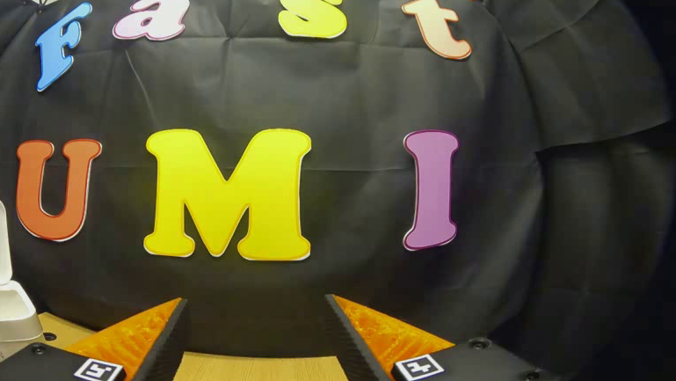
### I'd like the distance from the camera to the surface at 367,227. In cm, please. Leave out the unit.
62.3

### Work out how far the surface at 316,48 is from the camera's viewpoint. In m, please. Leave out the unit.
0.645

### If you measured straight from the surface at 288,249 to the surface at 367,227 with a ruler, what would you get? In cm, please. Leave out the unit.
18.2

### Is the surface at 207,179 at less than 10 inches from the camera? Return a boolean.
False

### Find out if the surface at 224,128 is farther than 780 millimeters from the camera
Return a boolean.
False

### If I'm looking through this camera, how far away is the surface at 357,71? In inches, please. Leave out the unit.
26.1

